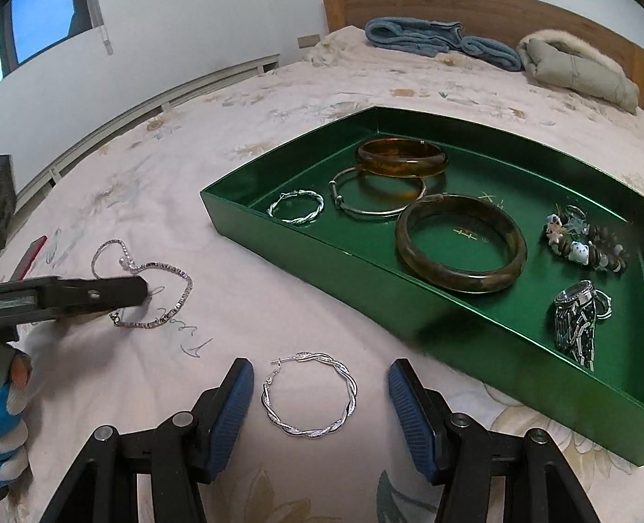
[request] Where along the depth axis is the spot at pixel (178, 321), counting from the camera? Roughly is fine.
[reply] 0.14 m.
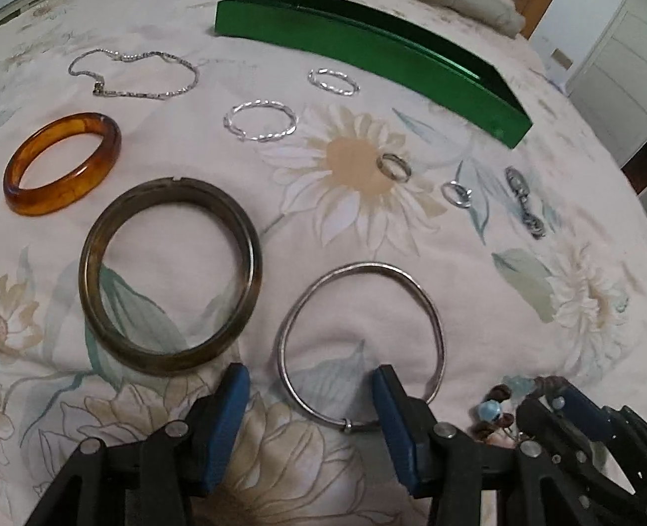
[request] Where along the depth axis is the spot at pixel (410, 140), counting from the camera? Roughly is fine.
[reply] 0.18 m.
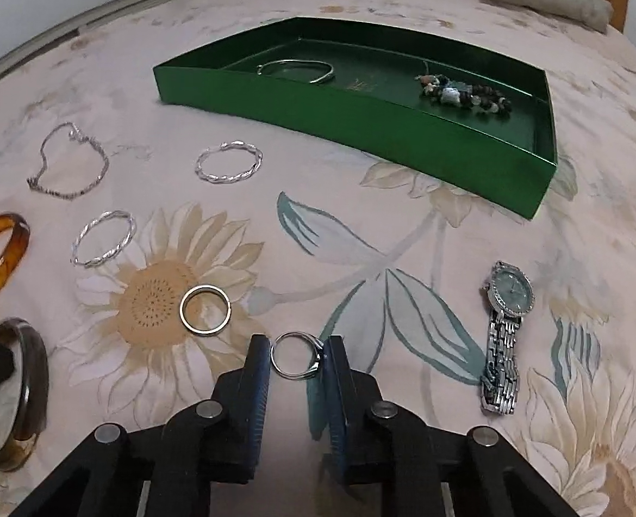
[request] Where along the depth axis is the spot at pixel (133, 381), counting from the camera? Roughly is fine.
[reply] 0.10 m.
